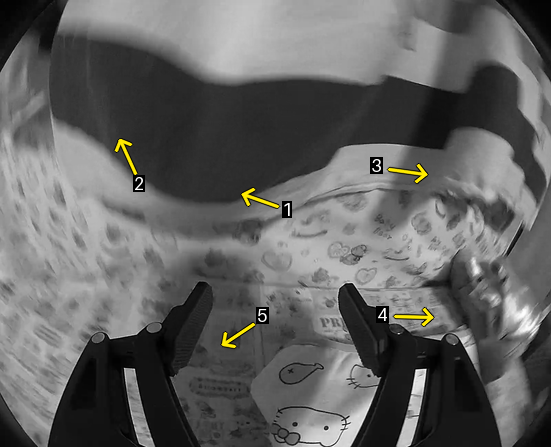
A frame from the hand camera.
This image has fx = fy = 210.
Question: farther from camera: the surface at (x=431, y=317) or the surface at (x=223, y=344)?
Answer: the surface at (x=431, y=317)

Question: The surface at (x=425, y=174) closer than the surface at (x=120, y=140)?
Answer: no

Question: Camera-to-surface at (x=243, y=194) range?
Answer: 10.2 centimeters

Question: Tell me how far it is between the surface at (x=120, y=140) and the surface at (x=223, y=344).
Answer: 16.2 centimeters

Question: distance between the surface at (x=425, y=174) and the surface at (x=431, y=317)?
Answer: 22.3 centimeters

